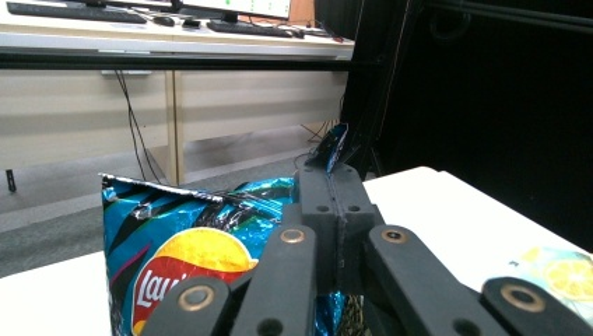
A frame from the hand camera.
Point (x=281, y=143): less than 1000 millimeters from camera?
nope
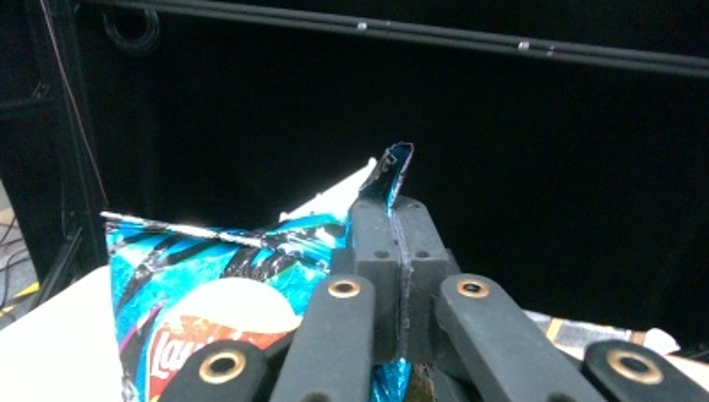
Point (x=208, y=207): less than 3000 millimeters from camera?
yep
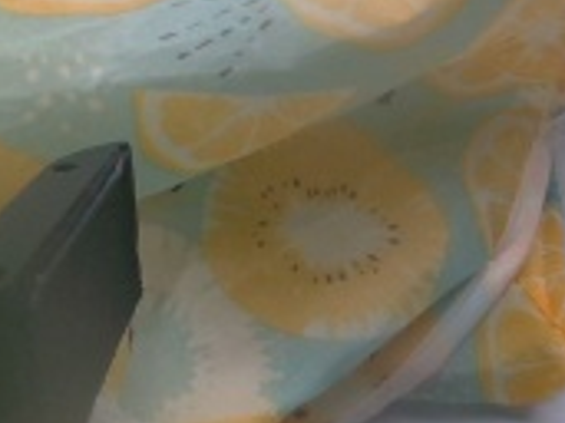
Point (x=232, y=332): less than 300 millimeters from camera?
yep
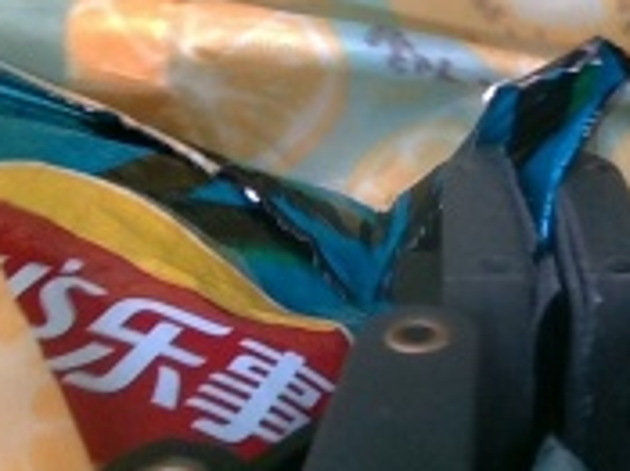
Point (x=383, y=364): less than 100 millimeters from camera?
yep
